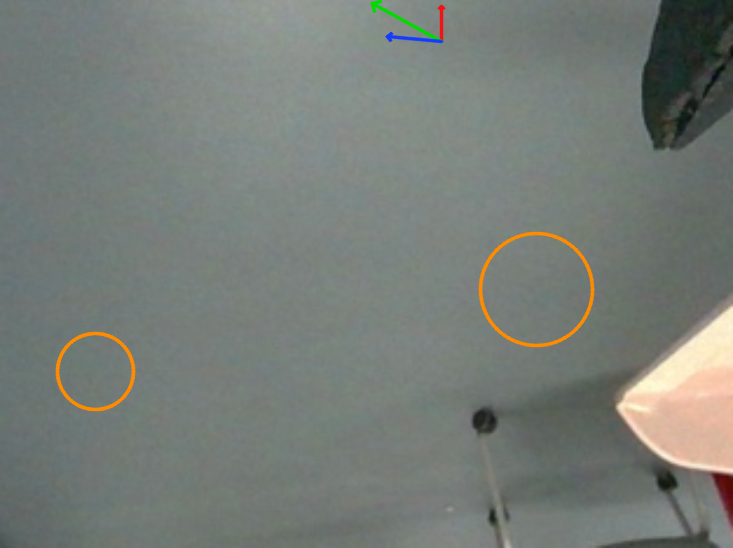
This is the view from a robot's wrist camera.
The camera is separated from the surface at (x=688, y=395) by 37.1 cm.
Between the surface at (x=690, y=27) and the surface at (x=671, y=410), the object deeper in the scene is the surface at (x=671, y=410).
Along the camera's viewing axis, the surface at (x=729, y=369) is 36.6 cm out.
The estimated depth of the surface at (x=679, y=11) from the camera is 9.2 cm.
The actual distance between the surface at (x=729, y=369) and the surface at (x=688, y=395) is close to 2.0 cm.
